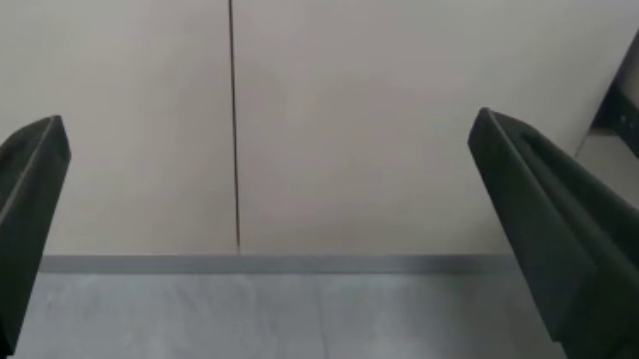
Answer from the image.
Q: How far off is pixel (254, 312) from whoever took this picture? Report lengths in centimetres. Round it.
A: 79 cm
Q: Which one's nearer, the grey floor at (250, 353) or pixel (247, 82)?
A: Pixel (247, 82)
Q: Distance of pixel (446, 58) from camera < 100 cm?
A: Yes
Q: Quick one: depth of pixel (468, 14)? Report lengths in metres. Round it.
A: 0.53 m
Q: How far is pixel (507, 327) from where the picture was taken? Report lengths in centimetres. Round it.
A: 82 cm
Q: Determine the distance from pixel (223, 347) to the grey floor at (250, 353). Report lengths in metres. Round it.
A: 0.04 m
